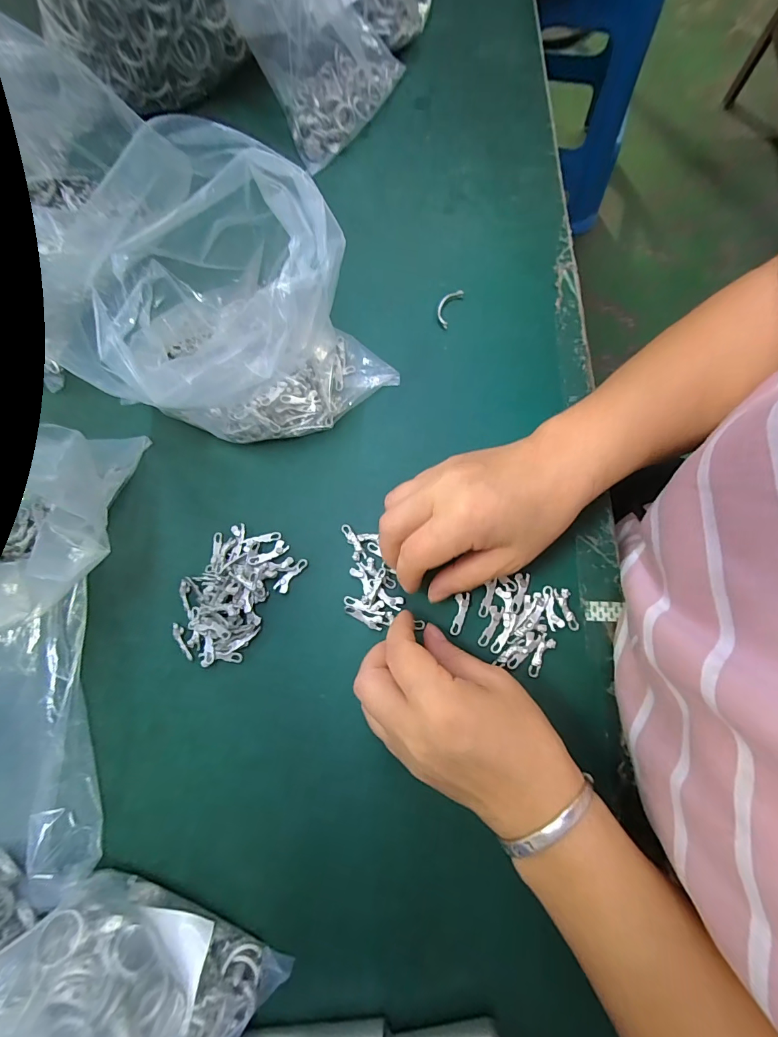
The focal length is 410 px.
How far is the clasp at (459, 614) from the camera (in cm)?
27.3
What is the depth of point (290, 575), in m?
0.283
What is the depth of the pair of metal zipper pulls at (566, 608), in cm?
27.0
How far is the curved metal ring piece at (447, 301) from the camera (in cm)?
33.0
